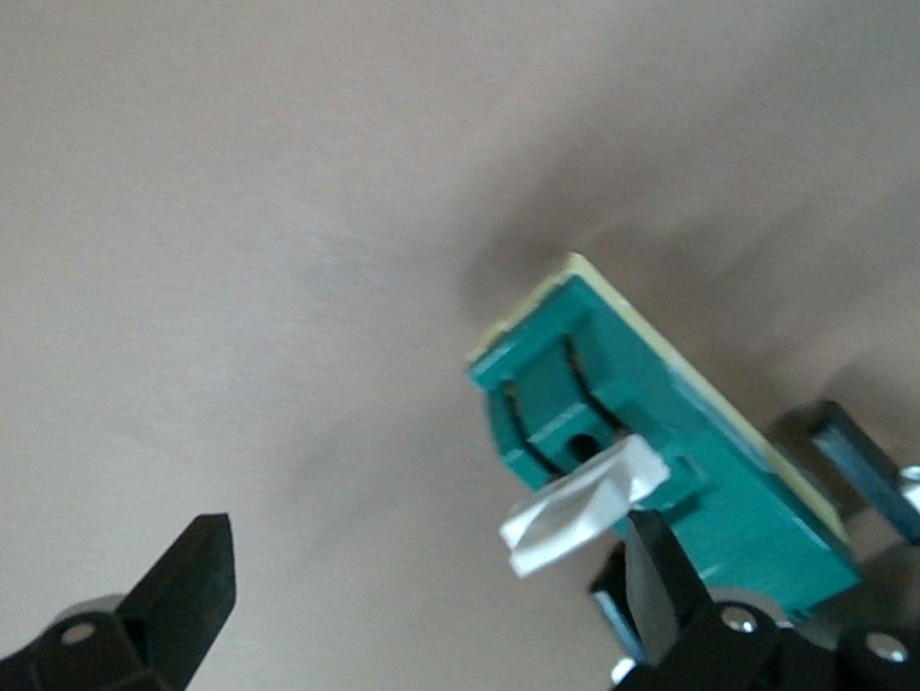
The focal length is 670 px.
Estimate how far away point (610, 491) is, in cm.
15.6
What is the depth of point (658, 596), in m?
0.122
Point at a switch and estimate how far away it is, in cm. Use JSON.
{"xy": [677, 450], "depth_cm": 16.5}
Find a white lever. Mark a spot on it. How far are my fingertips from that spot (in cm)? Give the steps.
Where the fingertips would meet: at (429, 522), depth ≈ 16.4 cm
White lever: at (582, 503), depth ≈ 15.6 cm
Forward = object depth - fingertip depth = 15.6 - 16.4 = -0.8 cm
Right of the fingertips ≈ 3.6 cm
Down from the fingertips ≈ -0.7 cm
Straight-line distance = √(forward² + right² + down²) = √((-0.8)² + 3.6² + (-0.7)²) = 3.8 cm
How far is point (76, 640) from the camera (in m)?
0.101
